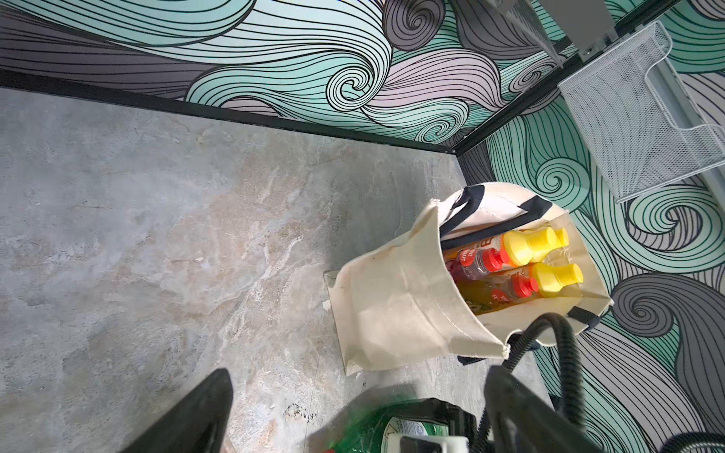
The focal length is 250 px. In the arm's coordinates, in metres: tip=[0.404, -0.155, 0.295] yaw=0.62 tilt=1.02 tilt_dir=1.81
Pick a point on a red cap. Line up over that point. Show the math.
Red cap: pixel (525, 284)
Where the gripper would land: (236, 365)
Gap right in the picture ≈ 0.347 m
Gap up in the picture ≈ 0.100 m
Picture right, in the arm's axes = (cos(yaw), sin(yaw)) = (cos(0.62), sin(0.62)) = (0.814, 0.581)
Picture up, in the arm's axes = (-sin(yaw), cos(yaw)) = (-0.581, 0.814)
Move = gap right × picture right + gap up × picture up = 0.347 × (0.814, 0.581) + 0.100 × (-0.581, 0.814) = (0.224, 0.283) m
Target = tip + move = (0.404, -0.155) + (0.224, 0.283) = (0.628, 0.128) m
Length of the move = √(0.224² + 0.283²) = 0.361 m
Already lined up (within 0.02 m)? 0.361 ≥ 0.02, so no
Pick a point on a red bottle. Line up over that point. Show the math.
Red bottle: pixel (474, 263)
Where the gripper would land: (236, 365)
Gap right in the picture ≈ 0.270 m
Gap up in the picture ≈ 0.123 m
Picture right, in the arm's axes = (cos(yaw), sin(yaw)) = (cos(0.62), sin(0.62)) = (0.814, 0.581)
Picture up, in the arm's axes = (-sin(yaw), cos(yaw)) = (-0.581, 0.814)
Move = gap right × picture right + gap up × picture up = 0.270 × (0.814, 0.581) + 0.123 × (-0.581, 0.814) = (0.148, 0.257) m
Target = tip + move = (0.404, -0.155) + (0.148, 0.257) = (0.552, 0.102) m
Length of the move = √(0.148² + 0.257²) = 0.297 m
Already lined up (within 0.02 m)? 0.297 ≥ 0.02, so no
